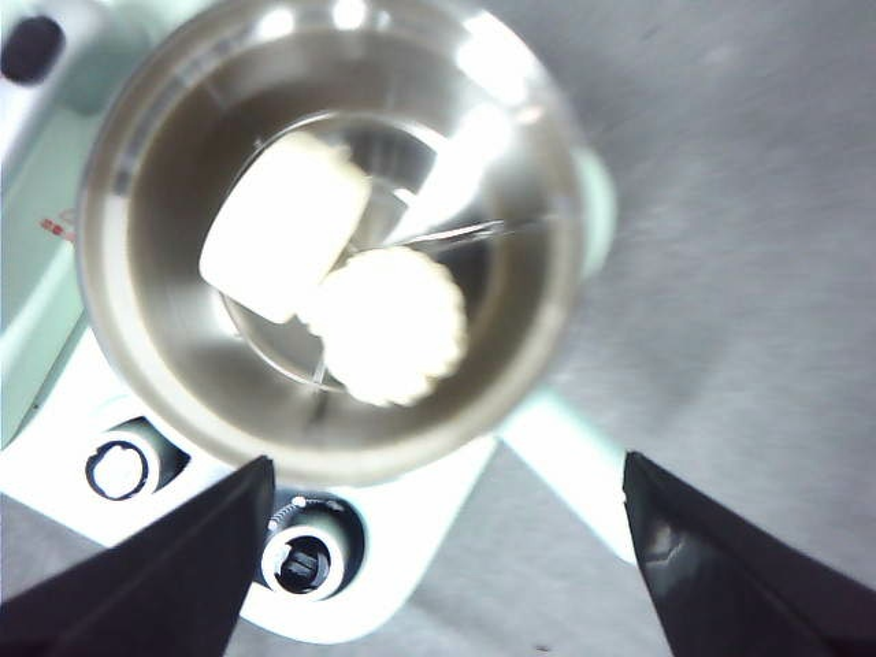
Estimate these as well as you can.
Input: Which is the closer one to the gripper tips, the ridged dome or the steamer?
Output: the ridged dome
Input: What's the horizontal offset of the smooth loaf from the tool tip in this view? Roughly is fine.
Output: left: 5 centimetres
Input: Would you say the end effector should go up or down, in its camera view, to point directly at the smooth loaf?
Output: up
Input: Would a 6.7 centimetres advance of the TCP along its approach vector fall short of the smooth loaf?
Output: yes
